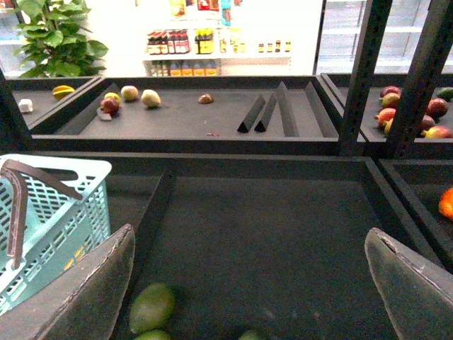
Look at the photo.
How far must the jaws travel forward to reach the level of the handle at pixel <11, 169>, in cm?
21.6 centimeters
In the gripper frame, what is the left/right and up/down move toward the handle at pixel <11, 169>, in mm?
267 millimeters left, then 94 millimeters down
